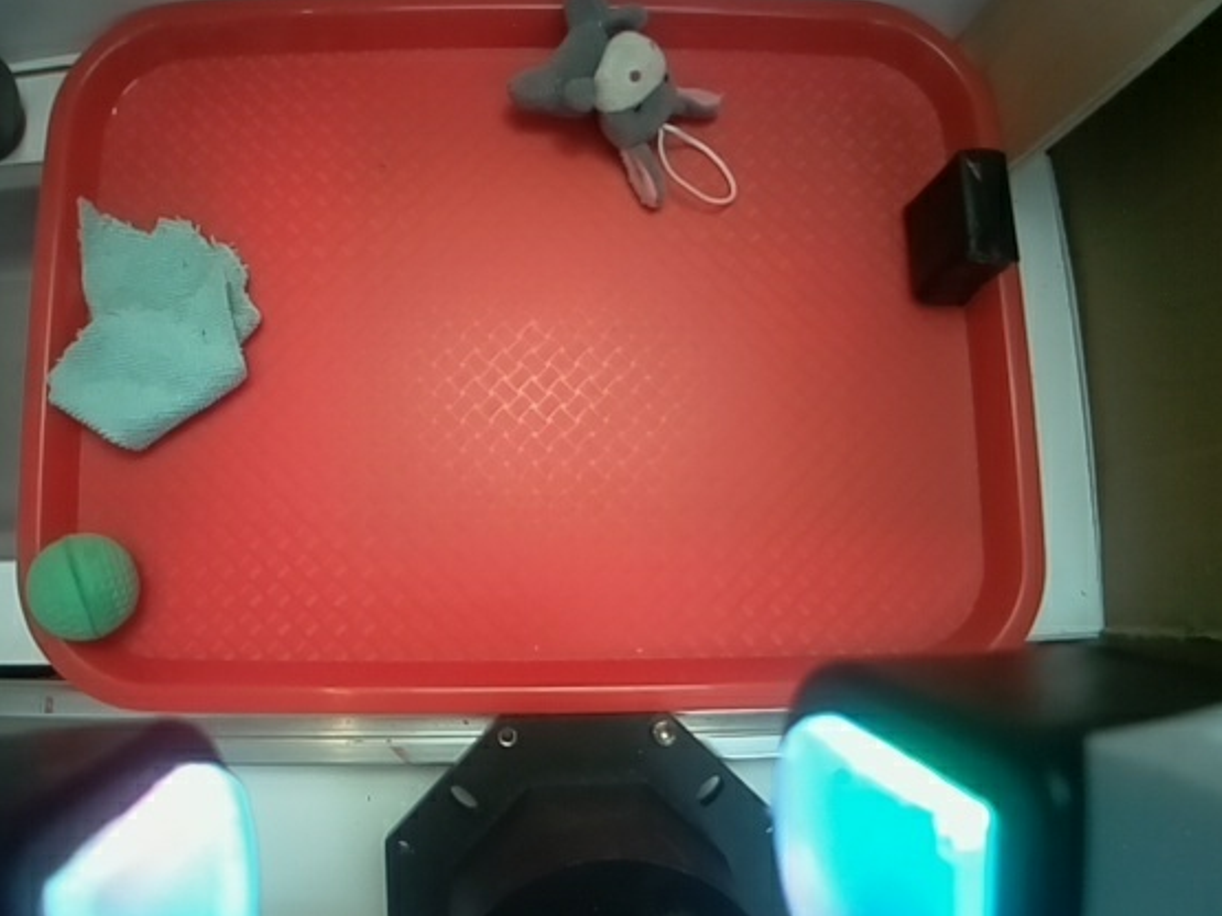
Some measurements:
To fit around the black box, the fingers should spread 1.7 inches.
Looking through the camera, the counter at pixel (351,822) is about 11.2 inches away.
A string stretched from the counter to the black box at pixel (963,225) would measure 13.0 inches.
